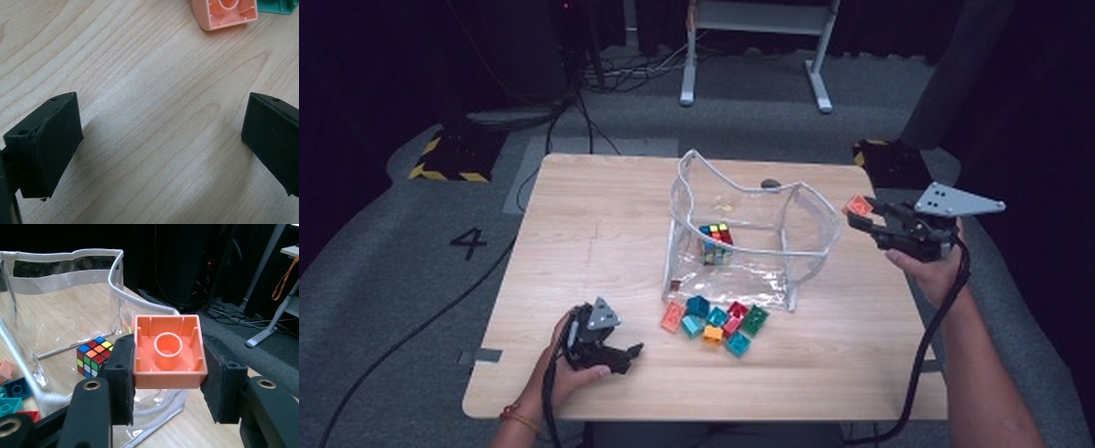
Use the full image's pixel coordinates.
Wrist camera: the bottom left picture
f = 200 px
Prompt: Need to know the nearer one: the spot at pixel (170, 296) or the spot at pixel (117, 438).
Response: Between the spot at pixel (170, 296) and the spot at pixel (117, 438), the lens is nearest to the spot at pixel (117, 438).

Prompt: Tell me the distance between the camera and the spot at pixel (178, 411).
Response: The depth of the spot at pixel (178, 411) is 34.5 cm.

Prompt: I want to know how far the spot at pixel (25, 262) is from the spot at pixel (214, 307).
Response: Measured point to point, the spot at pixel (25, 262) and the spot at pixel (214, 307) are 203.4 cm apart.

